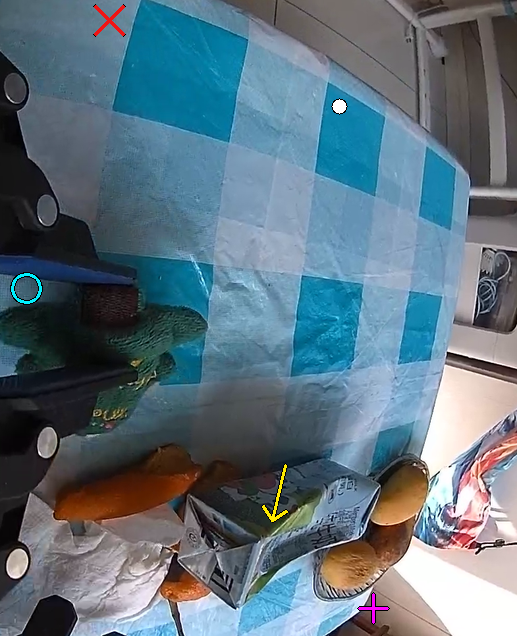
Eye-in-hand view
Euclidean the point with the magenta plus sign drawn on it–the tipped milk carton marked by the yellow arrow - 53.1 inches.
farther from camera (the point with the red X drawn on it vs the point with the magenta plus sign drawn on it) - The point with the magenta plus sign drawn on it.
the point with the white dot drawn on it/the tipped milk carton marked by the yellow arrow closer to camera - The tipped milk carton marked by the yellow arrow.
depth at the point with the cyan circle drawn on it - 5.0 inches.
